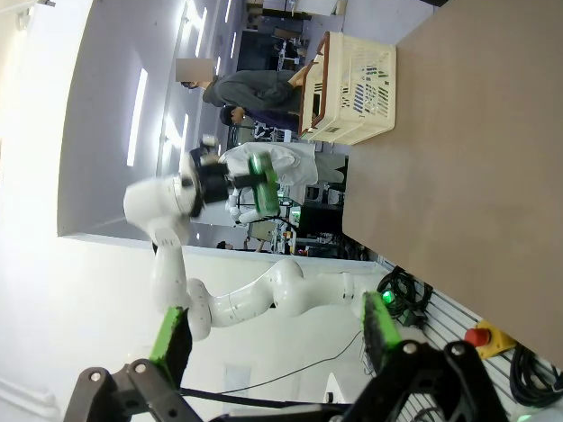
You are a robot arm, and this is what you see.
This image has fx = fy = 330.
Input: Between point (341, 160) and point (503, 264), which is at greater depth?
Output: Point (341, 160)
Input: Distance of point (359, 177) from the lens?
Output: 42.9 in
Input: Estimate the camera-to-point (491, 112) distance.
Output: 17.1 in
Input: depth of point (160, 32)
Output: 120.5 in
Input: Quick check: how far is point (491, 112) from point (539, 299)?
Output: 11.9 in
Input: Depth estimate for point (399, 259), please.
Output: 29.1 in
